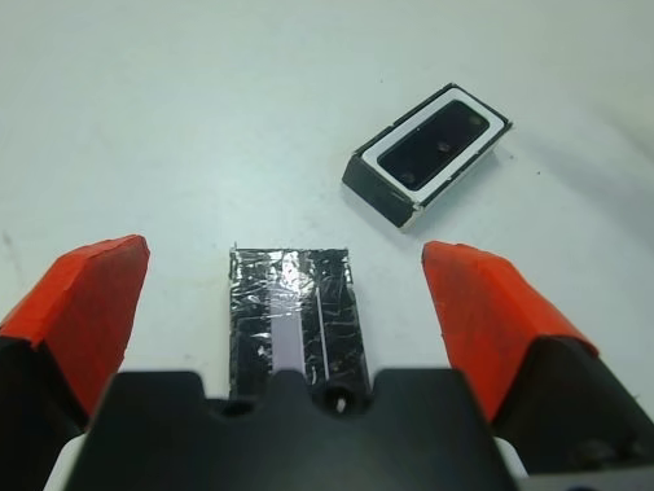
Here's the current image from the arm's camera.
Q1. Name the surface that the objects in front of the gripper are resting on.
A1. A white tabletop.

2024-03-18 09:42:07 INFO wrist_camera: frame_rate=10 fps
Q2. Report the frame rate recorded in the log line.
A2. The recorded frame rate is 10 fps.

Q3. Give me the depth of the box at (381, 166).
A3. 230 millimeters

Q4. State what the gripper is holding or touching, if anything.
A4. The gripper doesn't appear to be holding anything, as there are visible gaps beside both of its fingers.

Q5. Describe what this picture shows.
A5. An open gripper with orange-red fingertips is positioned around a shiny black block-like object on a white surface, with a black and white box-shaped object lying nearby.

